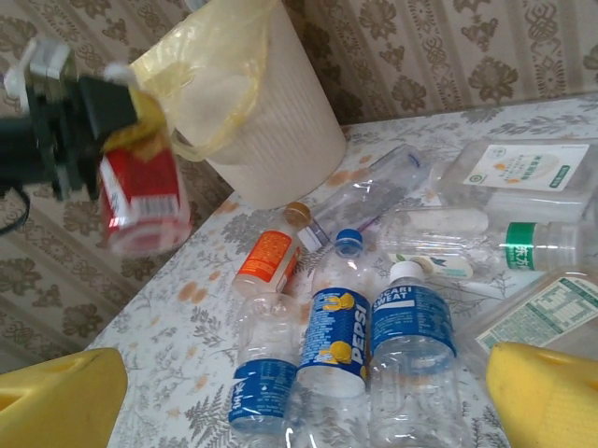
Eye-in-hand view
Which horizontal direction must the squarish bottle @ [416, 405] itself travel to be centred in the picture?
left
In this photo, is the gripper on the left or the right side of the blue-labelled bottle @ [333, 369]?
left
